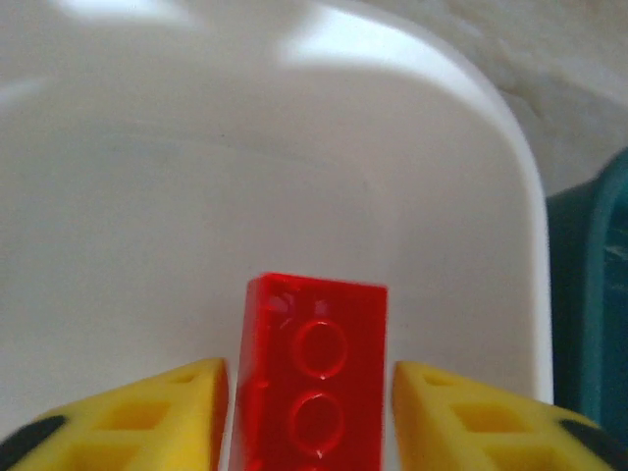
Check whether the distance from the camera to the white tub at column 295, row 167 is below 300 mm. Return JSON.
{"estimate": true}

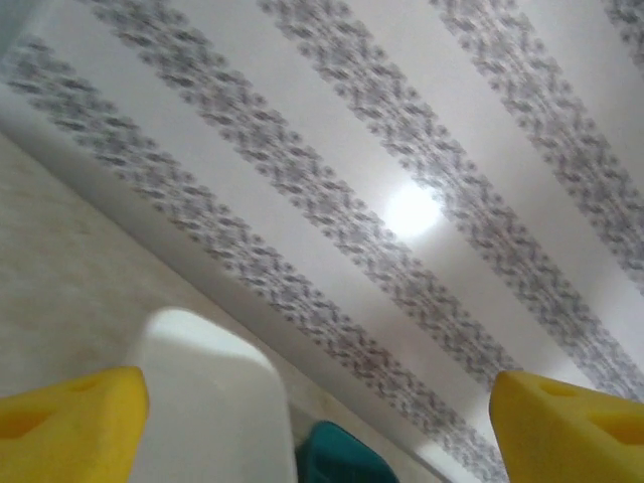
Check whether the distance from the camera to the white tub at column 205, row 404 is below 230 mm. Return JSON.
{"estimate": false}

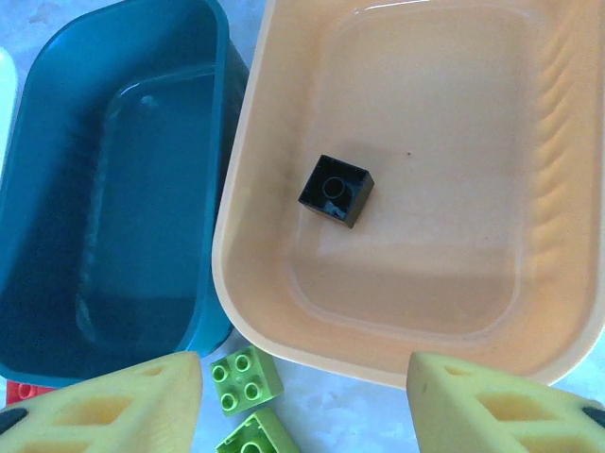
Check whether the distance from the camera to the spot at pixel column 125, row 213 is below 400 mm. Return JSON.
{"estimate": true}

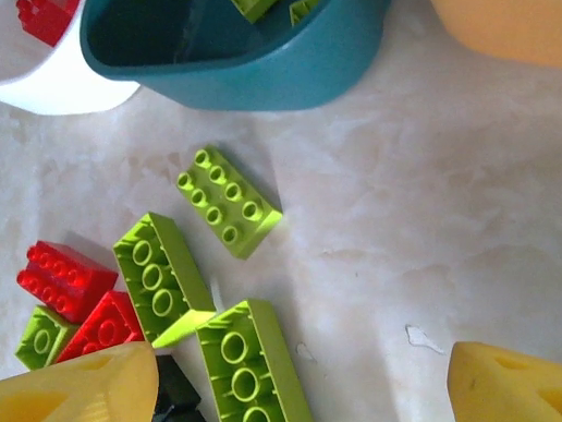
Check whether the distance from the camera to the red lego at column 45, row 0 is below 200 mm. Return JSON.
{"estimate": false}

